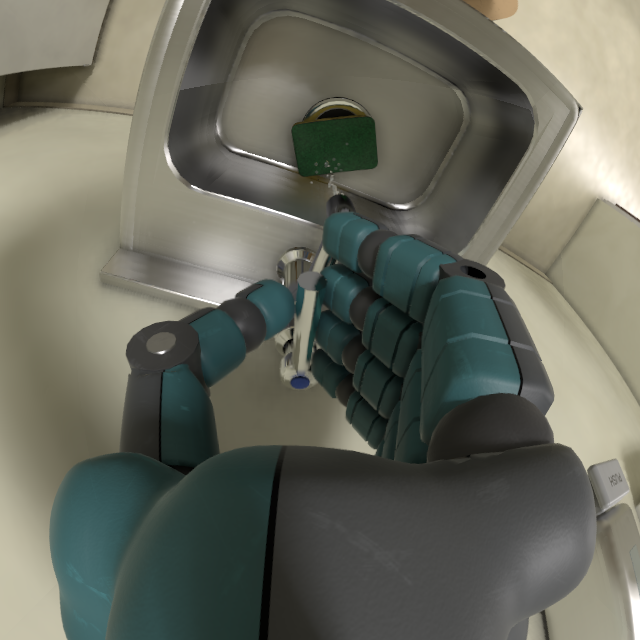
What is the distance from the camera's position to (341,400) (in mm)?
174

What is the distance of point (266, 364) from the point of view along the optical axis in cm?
27.4

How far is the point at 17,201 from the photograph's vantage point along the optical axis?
10.97 inches

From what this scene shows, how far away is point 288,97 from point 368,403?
34.0 cm

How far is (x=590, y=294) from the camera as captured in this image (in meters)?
1.09

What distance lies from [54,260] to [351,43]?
0.41 metres

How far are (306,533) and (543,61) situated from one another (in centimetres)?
151.3

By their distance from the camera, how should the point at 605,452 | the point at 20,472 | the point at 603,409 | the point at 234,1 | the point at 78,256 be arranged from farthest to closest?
the point at 603,409
the point at 605,452
the point at 78,256
the point at 234,1
the point at 20,472

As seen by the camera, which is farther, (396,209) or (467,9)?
(396,209)

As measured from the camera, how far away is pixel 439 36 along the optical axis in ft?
0.58

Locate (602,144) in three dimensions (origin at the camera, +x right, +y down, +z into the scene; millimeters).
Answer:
(1354, -841, 875)

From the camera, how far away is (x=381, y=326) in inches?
4.96

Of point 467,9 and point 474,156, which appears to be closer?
point 467,9

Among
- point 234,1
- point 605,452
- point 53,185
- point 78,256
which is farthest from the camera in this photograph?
point 605,452

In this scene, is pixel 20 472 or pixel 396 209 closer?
pixel 20 472

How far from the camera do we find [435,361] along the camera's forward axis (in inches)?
2.77

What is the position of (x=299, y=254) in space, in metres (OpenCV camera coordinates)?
(-0.020, -0.064, 0.299)

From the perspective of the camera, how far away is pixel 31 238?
0.822ft

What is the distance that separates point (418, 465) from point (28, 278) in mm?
363

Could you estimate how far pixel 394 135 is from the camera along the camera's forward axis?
333 mm

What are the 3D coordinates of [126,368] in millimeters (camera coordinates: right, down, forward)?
(-153, 38, 211)

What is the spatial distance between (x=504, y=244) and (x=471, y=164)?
3.945 feet

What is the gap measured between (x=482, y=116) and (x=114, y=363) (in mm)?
465
